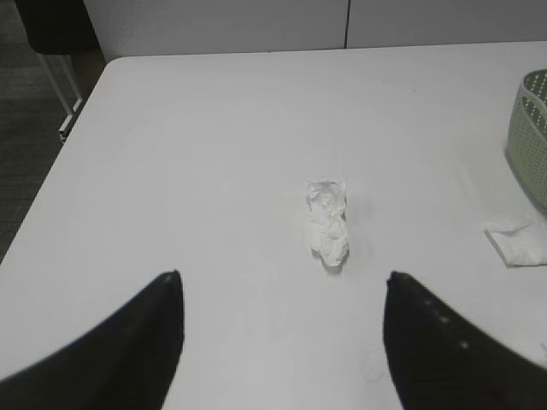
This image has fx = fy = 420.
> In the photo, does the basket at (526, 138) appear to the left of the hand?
no
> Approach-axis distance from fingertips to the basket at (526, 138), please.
approximately 33.2 cm
